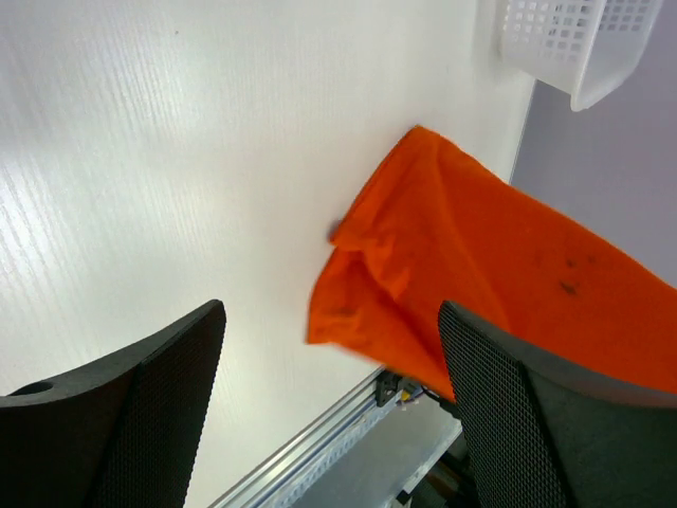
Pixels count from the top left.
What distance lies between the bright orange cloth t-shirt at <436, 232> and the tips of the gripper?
Approximately 0.247 meters

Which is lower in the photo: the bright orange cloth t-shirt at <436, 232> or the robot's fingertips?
The robot's fingertips

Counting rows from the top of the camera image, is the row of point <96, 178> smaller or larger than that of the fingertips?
Smaller

